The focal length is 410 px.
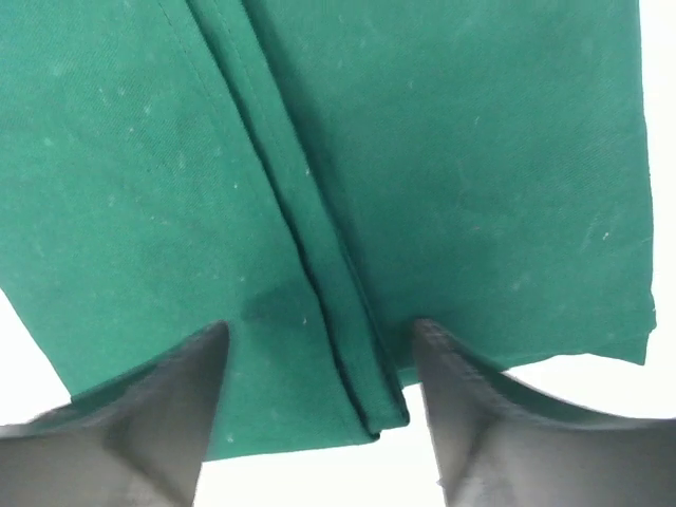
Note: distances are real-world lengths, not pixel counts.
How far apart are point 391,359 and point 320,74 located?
0.10 m

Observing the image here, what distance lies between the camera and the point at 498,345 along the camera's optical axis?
5.84 inches

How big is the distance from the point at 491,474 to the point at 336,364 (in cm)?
8.0

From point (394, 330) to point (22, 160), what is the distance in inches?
5.93

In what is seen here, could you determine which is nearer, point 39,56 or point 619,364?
point 39,56

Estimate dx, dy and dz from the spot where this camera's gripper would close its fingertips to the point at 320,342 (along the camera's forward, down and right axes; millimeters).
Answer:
(1, 7, -1)

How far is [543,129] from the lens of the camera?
121mm

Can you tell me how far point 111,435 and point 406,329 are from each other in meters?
0.10

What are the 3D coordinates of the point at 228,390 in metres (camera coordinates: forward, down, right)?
(0.168, 0.055, -0.048)

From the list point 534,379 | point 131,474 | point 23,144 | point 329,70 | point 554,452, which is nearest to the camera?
point 554,452

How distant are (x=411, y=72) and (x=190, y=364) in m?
0.10

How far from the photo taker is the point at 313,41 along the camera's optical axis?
0.12 m

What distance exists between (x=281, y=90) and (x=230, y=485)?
8.80 inches

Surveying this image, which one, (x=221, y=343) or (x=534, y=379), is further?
(x=534, y=379)

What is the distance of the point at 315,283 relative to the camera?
14.6 cm

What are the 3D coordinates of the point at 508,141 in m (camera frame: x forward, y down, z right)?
(0.124, -0.035, 0.049)

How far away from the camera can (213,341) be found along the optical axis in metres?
0.13

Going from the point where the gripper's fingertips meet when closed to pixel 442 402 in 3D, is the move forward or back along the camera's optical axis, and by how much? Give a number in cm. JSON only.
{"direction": "back", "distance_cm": 3.8}

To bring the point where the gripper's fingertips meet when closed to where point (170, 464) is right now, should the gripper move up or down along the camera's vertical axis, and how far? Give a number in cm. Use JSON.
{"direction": "down", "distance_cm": 2.4}

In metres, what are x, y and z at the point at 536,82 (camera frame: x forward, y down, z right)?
(0.117, -0.050, 0.055)

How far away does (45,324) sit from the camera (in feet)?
0.59

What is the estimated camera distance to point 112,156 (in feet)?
0.47

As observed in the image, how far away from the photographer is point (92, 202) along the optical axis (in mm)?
151

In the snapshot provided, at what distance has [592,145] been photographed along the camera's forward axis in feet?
0.40

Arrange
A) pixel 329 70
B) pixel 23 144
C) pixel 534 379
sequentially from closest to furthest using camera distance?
pixel 329 70 < pixel 23 144 < pixel 534 379

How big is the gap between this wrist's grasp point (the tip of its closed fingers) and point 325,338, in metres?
0.005
